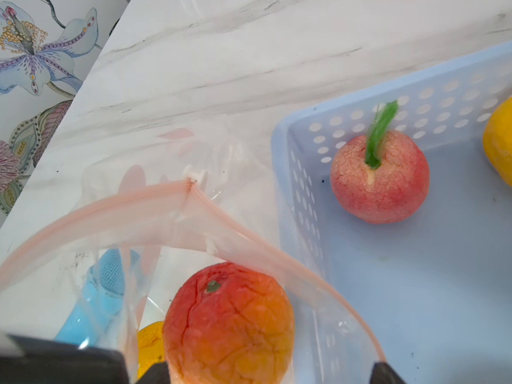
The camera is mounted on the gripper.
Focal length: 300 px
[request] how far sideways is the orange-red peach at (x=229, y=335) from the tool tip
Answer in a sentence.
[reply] In the left-right direction, the orange-red peach at (x=229, y=335) is displaced from the claw by 1.7 cm left.
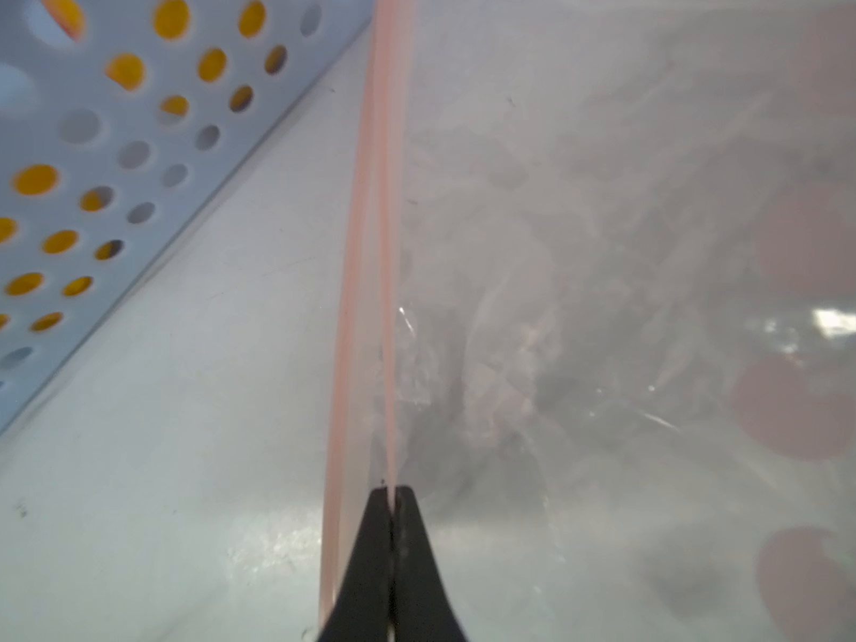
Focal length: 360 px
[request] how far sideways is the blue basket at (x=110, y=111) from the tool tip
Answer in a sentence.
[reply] In the left-right direction, the blue basket at (x=110, y=111) is displaced from the claw by 6.5 cm left.
